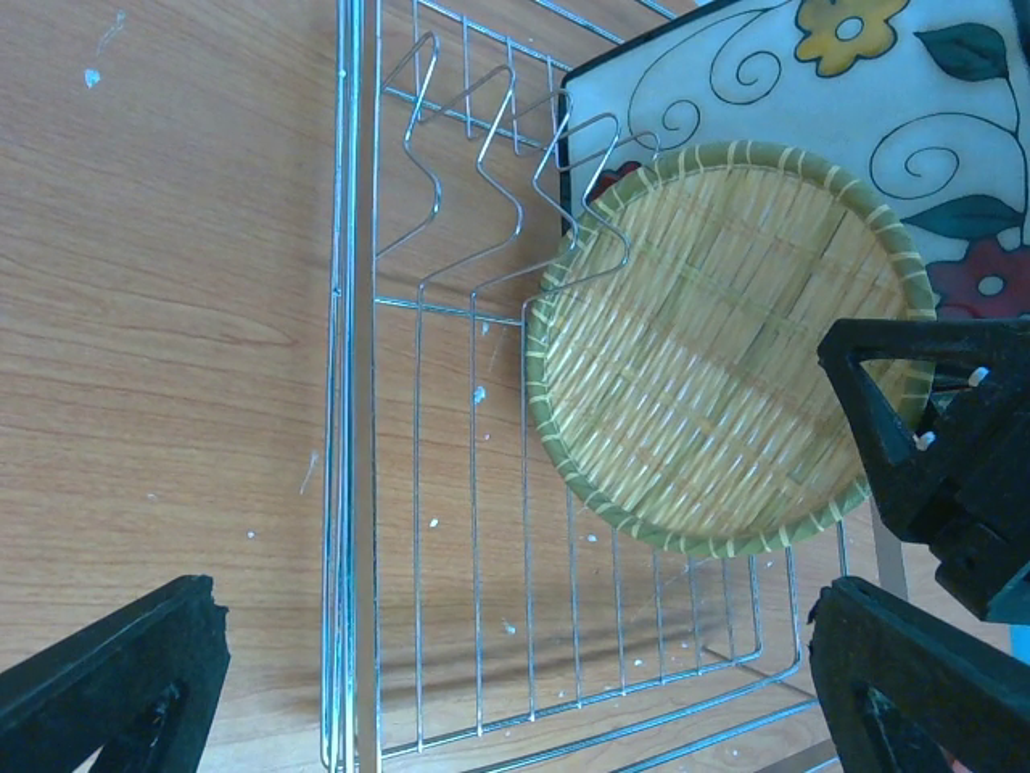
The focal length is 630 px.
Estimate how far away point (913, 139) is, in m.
0.270
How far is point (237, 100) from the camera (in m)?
0.291
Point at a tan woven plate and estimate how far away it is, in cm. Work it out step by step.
Location: (688, 414)
Opposite edges: (645, 541), (794, 148)
Span in pixels = sqrt((794 - 645)**2 + (541 - 148)**2) = 420 px
Physical span ~ 17.9 cm
Depth = focal length * physical span / span in pixels = 630 * 17.9 / 420 = 26.9 cm
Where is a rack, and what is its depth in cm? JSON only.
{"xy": [620, 632], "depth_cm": 36.5}
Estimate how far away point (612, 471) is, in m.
0.305
